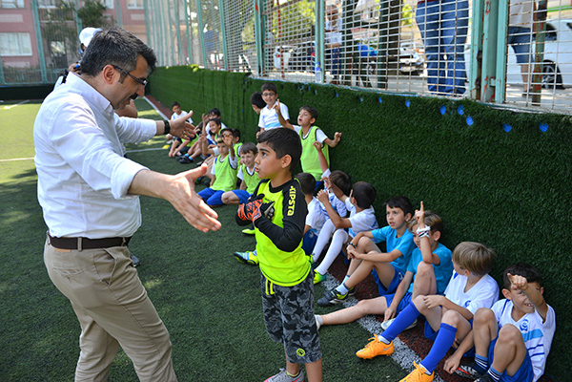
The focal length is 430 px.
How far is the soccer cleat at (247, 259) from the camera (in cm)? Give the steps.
Edge pixels: (235, 258), (257, 257)
True size ≈ 24.4 cm
Apparent size = sqrt((257 - 235)^2 + (258 - 257)^2) = 22 px
Distance = focal length * true size / apparent size = 430 * 24.4 / 22 = 476.9 cm
